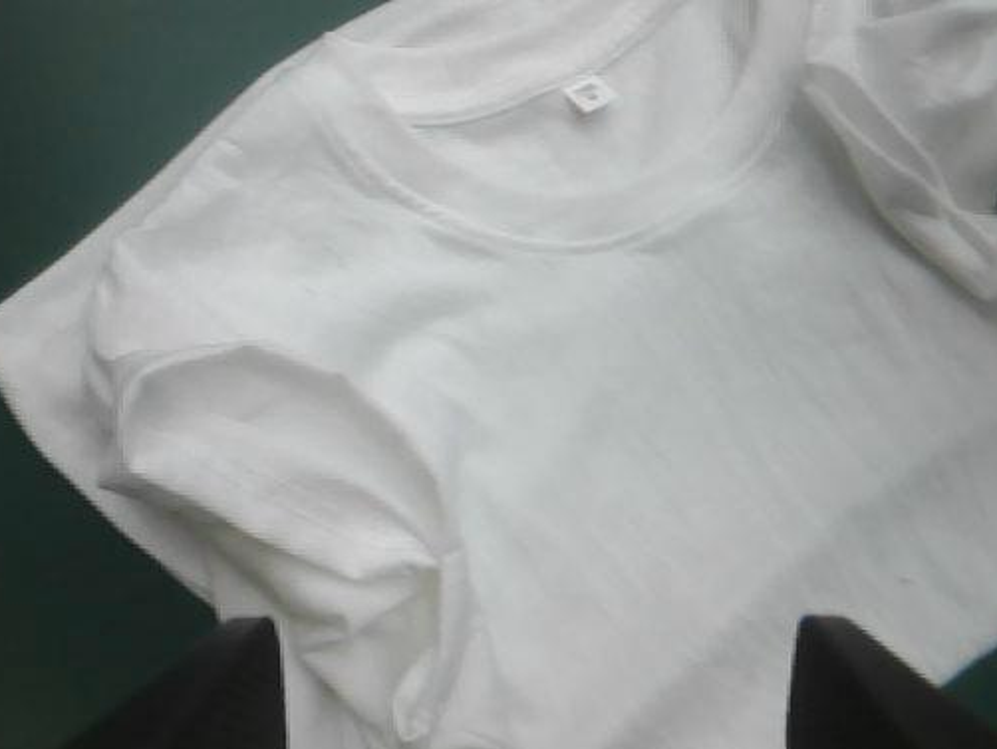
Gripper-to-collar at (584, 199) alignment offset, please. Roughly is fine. Right: 18 millimeters, then up: 24 millimeters.
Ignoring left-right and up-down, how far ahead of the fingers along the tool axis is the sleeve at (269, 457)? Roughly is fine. 164 millimeters.
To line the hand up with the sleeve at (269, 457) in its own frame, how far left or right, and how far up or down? Left: 78 millimeters, then down: 38 millimeters.
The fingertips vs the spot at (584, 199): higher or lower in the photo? Lower.
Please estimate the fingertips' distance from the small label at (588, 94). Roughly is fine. 285 millimeters.
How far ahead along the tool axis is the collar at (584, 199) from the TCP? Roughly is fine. 259 millimeters.
